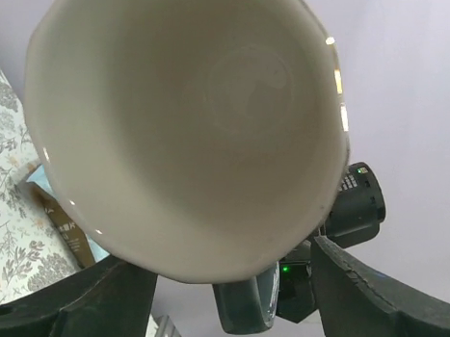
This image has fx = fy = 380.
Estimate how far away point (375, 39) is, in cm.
67.9
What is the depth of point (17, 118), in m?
0.65
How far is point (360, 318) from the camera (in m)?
0.09
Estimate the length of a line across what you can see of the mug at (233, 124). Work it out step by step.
True size ≈ 7.3 cm
Edges: (27, 124), (347, 124)
Size in the image = 347 − 27 = 320 px
